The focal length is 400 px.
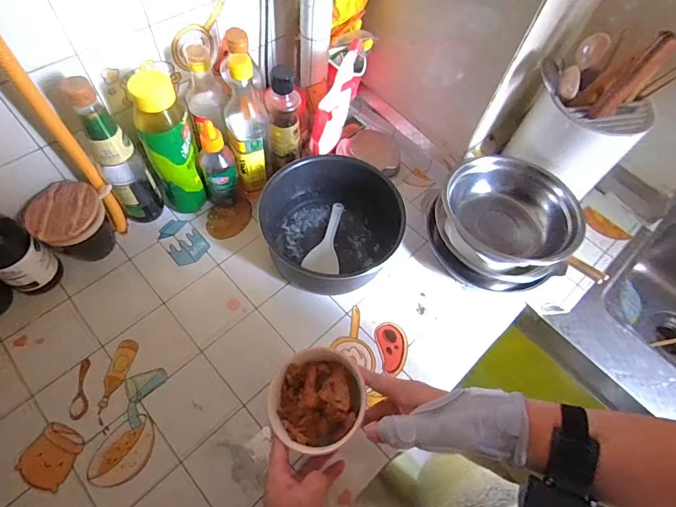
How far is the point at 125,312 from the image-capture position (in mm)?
588

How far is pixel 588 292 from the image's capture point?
674mm

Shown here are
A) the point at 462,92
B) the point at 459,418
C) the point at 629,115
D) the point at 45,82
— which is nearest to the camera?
the point at 459,418

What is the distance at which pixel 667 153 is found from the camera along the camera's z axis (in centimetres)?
71.8

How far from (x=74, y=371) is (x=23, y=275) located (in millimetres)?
150

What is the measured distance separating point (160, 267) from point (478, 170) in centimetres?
52.1

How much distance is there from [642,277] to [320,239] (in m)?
0.753

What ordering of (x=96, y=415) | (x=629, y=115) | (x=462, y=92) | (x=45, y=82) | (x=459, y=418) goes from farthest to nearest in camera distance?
(x=462, y=92)
(x=629, y=115)
(x=96, y=415)
(x=45, y=82)
(x=459, y=418)

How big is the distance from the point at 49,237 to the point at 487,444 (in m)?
0.592

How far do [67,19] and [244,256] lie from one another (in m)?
0.378

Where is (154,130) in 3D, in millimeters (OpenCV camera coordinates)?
(-246, -165, 519)

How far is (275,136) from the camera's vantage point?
62.6 cm

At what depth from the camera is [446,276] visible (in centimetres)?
66.5

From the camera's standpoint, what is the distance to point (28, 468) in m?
0.484

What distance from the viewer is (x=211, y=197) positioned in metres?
0.679

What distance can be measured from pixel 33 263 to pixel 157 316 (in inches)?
7.07

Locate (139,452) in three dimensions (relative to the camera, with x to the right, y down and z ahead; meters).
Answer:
(-0.254, 0.254, 0.507)

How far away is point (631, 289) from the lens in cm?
85.8

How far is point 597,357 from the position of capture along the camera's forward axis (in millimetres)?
621

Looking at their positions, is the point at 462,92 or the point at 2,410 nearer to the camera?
the point at 2,410

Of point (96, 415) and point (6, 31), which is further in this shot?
point (96, 415)

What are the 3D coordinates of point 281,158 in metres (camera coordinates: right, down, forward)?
(-0.097, -0.164, 0.676)
